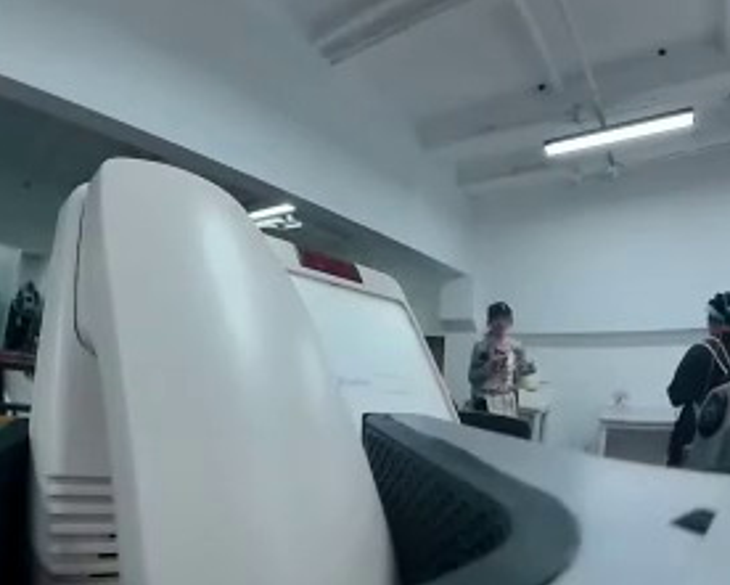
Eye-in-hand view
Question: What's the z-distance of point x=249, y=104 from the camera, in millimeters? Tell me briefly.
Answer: Relative to the camera, point x=249, y=104 sits at a depth of 2192mm.

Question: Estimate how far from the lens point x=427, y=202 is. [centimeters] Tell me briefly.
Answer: Point x=427, y=202 lies at roughly 409.7cm from the camera.

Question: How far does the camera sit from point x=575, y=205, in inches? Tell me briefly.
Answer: Point x=575, y=205 sits 180.5in from the camera.

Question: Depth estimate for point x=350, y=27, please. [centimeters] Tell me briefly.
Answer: Measured from the camera, point x=350, y=27 is 252.9cm away.

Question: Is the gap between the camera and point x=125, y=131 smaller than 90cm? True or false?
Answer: false

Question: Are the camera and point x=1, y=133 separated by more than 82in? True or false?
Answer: true

